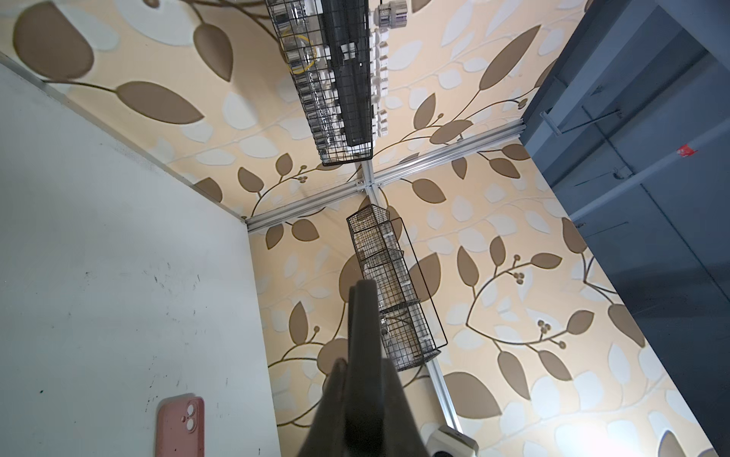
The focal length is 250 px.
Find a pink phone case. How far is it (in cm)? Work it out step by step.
Position in the image: (180, 427)
Endpoints: (155, 425), (204, 425)
Apparent size = 204 - 155 = 49 px
Real size ≈ 7.5 cm
Distance from the camera = focal length * real size / apparent size = 250 * 7.5 / 49 = 38.3 cm
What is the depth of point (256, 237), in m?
0.849
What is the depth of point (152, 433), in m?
0.332
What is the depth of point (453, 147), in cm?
84.1
